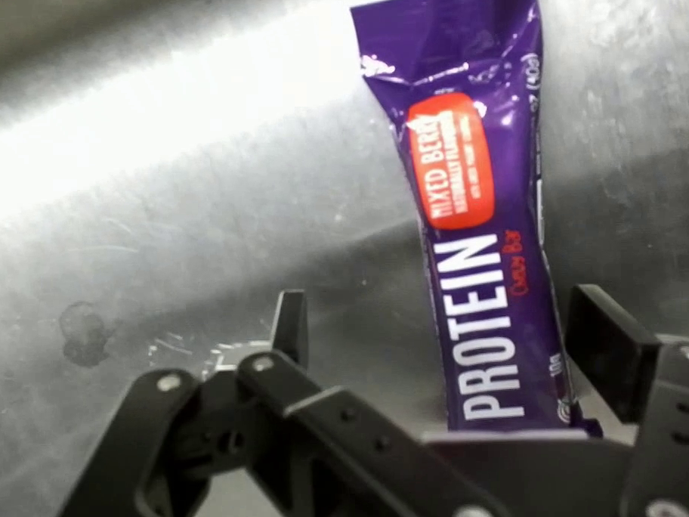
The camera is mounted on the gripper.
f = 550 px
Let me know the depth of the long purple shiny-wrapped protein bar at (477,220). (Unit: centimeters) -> 15 cm
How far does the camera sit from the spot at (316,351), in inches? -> 7 in
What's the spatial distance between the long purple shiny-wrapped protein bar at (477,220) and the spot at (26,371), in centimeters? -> 17 cm
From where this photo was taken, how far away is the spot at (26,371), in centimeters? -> 20 cm
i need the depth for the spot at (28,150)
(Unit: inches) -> 7 in
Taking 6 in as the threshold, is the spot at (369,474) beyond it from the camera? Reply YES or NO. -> NO
